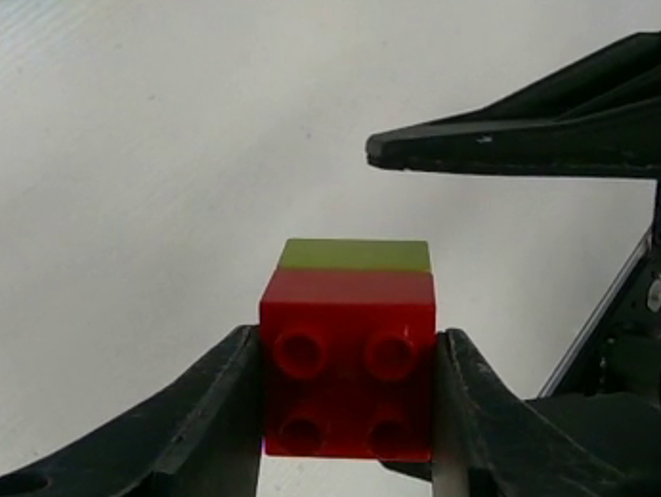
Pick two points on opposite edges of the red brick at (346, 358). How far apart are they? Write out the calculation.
Actual size ≈ 3.4 cm
Opposite edges: (344, 458), (349, 273)
Size in the image = √((349 − 344)² + (458 − 273)²) = 185 px
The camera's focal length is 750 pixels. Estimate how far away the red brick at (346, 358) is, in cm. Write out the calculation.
Depth = focal length × actual size / size in the image = 750 × 3.4 / 185 = 13.8 cm
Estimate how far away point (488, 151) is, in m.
0.14
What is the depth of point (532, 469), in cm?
8.0
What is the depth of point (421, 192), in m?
0.46
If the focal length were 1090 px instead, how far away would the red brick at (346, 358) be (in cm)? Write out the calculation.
Depth = focal length × actual size / size in the image = 1090 × 3.4 / 185 = 20.0 cm
